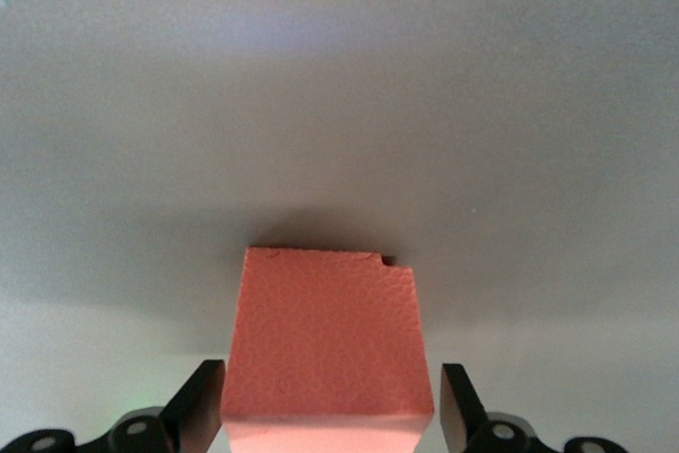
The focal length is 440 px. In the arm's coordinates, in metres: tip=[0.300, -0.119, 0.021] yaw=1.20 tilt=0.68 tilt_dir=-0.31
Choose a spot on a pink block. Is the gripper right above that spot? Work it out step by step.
Pink block: pixel (328, 395)
Spot straight below the gripper: (333, 391)
Error right in the picture ≈ 0.001 m
Error up in the picture ≈ 0.039 m
Picture right, in the arm's axes = (cos(yaw), sin(yaw)) = (cos(1.20), sin(1.20)) = (0.362, 0.932)
Picture up, in the arm's axes = (-sin(yaw), cos(yaw)) = (-0.932, 0.362)
Move = error right · picture right + error up · picture up = 0.001 · (0.362, 0.932) + 0.039 · (-0.932, 0.362) = (-0.036, 0.015) m
Target = tip + move = (0.300, -0.119) + (-0.036, 0.015) = (0.264, -0.104) m
Distance to move = √((-0.036)² + 0.015²) = 0.039 m
Lined up (within 0.02 m)? 0.039 ≥ 0.02, so no
